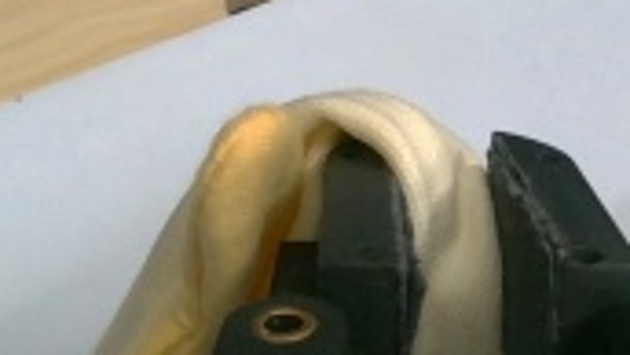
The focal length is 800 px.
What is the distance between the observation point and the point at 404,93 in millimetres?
368

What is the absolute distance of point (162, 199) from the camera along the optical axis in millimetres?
302

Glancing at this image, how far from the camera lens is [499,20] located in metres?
0.421

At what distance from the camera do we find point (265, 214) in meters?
0.103

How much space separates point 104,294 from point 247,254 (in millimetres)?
185

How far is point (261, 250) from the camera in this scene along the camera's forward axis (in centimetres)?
10.2

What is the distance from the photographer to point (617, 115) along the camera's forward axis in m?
0.390

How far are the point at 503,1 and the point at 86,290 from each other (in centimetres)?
27.9

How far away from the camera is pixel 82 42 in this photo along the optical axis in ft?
1.236

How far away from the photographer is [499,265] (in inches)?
3.88

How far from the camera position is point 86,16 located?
388 millimetres

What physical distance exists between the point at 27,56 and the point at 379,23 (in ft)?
0.546

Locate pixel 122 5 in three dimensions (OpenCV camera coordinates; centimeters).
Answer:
(-9.5, -8.6, 39.8)

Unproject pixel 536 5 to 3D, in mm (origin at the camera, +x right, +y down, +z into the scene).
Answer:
(126, -98, 439)

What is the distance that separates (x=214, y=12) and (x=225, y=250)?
12.86 inches

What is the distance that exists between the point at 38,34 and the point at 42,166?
0.099 m

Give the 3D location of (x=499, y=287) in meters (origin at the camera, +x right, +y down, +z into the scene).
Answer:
(0.023, 0.014, 0.097)
